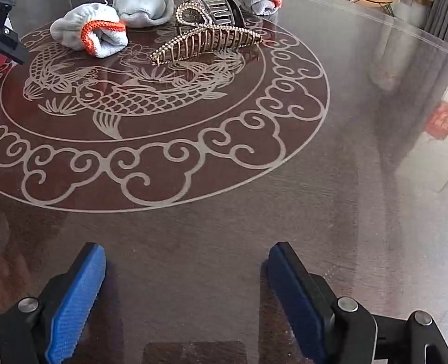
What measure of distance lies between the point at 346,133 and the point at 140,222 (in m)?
0.14

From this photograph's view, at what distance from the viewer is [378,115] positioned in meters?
0.20

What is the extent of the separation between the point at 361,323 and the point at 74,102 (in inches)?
8.44

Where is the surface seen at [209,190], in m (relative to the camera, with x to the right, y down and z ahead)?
(-0.007, 0.004, 0.147)

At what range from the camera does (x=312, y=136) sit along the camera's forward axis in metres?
0.18

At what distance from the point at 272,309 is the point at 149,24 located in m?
0.27

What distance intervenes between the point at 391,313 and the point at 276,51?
0.23 metres

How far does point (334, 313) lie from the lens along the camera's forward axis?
7.5cm

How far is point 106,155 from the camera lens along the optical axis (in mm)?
155

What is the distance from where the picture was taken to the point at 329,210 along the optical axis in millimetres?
145

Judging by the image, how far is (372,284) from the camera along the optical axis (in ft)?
0.40

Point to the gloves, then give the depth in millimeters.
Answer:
(92, 30), 190 millimeters

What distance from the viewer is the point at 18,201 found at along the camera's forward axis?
0.13 metres

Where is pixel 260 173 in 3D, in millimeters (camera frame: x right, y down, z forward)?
(20, -4, 156)

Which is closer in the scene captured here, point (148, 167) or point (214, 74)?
point (148, 167)

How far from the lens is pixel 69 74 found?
0.21 metres

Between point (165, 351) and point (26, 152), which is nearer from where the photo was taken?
point (165, 351)

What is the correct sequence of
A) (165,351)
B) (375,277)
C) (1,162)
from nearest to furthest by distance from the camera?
1. (165,351)
2. (375,277)
3. (1,162)
